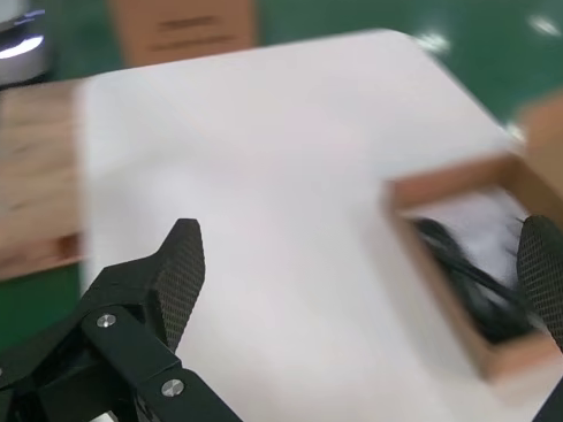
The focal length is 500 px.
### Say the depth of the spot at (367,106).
I'd say 71.5 centimeters.

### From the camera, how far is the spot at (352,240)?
Close to 56.0 centimeters.

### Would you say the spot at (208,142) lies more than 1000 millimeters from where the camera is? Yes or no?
No.

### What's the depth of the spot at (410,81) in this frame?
Roughly 74.4 centimeters from the viewpoint.

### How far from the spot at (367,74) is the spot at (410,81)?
Just about 6.7 centimeters.

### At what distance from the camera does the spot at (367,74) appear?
Depth: 76.6 centimeters.

